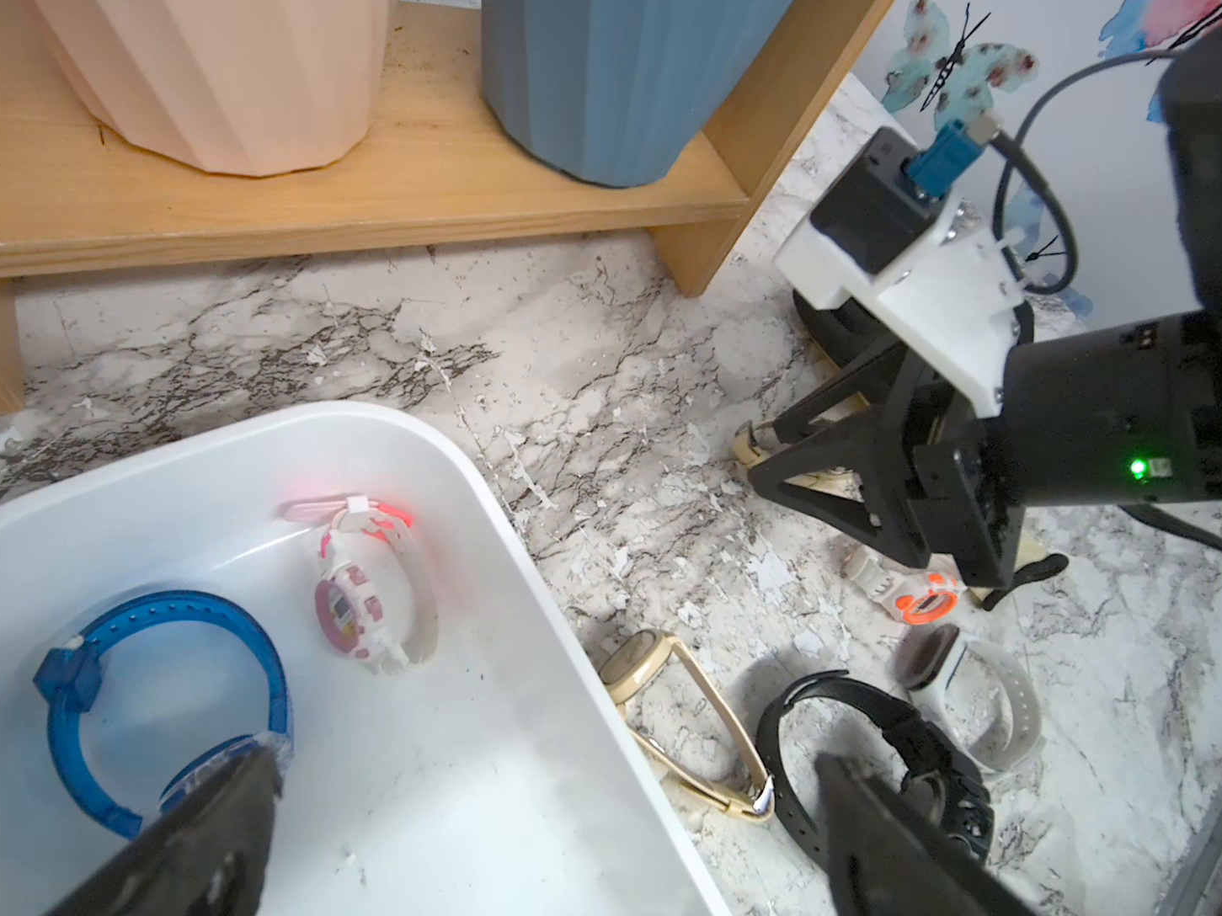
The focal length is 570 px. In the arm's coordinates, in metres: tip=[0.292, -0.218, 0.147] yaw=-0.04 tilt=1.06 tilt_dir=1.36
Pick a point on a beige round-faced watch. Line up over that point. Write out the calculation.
Beige round-faced watch: at (755, 806)
Spot straight below the gripper: (433, 815)
Gap right in the picture: about 0.126 m
Gap up in the picture: about 0.003 m
Picture right, in the arm's axes = (cos(yaw), sin(yaw)) = (cos(-0.04), sin(-0.04)) = (0.999, -0.040)
Picture up, in the arm's axes = (-sin(yaw), cos(yaw)) = (0.040, 0.999)
Move = gap right * picture right + gap up * picture up = 0.126 * (0.999, -0.040) + 0.003 * (0.040, 0.999) = (0.126, -0.002) m
Goal = tip + move = (0.292, -0.218) + (0.126, -0.002) = (0.418, -0.220) m
Length of the move = sqrt(0.126^2 + (-0.002)^2) = 0.126 m
Already lined up (within 0.02 m)? 0.126 >= 0.02, so no
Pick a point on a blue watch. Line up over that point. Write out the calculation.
Blue watch: at (70, 670)
Spot straight below the gripper: (433, 815)
Gap right in the picture: about -0.118 m
Gap up in the picture: about 0.034 m
Picture right, in the arm's axes = (cos(yaw), sin(yaw)) = (cos(-0.04), sin(-0.04)) = (0.999, -0.040)
Picture up, in the arm's axes = (-sin(yaw), cos(yaw)) = (0.040, 0.999)
Move = gap right * picture right + gap up * picture up = -0.118 * (0.999, -0.040) + 0.034 * (0.040, 0.999) = (-0.117, 0.039) m
Goal = tip + move = (0.292, -0.218) + (-0.117, 0.039) = (0.175, -0.179) m
Length of the move = sqrt((-0.117)^2 + 0.039^2) = 0.123 m
Already lined up (within 0.02 m)? 0.123 >= 0.02, so no
